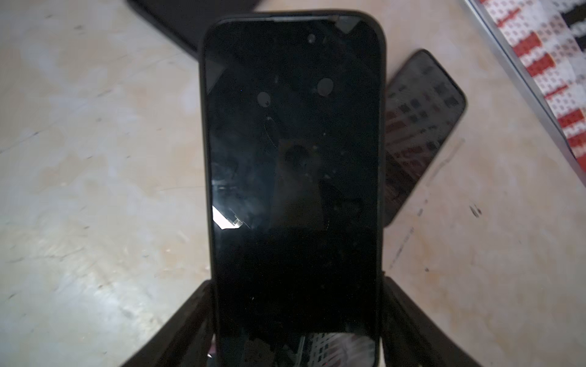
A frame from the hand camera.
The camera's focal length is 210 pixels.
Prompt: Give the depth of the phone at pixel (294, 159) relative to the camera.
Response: About 7.7 cm.

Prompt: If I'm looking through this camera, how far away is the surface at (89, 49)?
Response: About 13.7 cm.

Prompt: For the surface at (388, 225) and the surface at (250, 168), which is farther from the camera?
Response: The surface at (388, 225).

